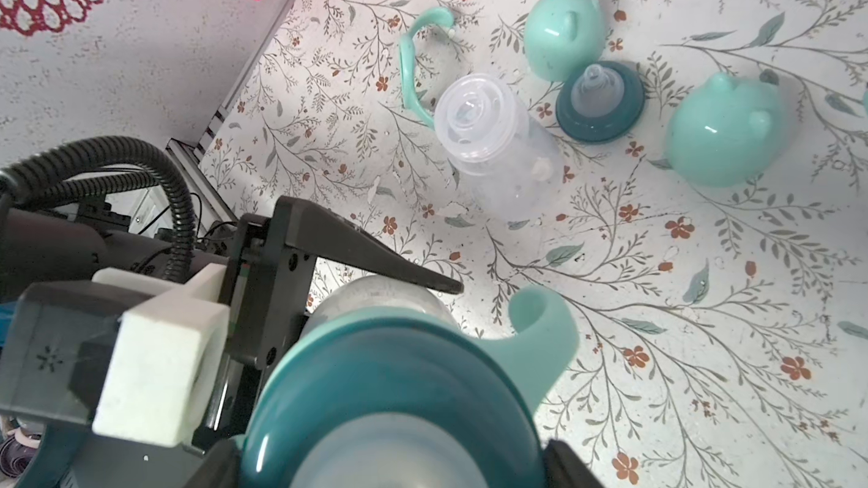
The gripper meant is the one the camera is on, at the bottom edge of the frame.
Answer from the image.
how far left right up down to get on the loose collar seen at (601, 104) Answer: 6.5 inches to the right and 1.1 inches up should do it.
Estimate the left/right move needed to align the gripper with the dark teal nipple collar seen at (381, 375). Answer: From here, 0.1 inches to the left.
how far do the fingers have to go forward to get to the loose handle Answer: I'd say 14.2 inches.
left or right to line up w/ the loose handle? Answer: It's right for the loose handle.
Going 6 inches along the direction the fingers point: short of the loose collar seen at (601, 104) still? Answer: Yes
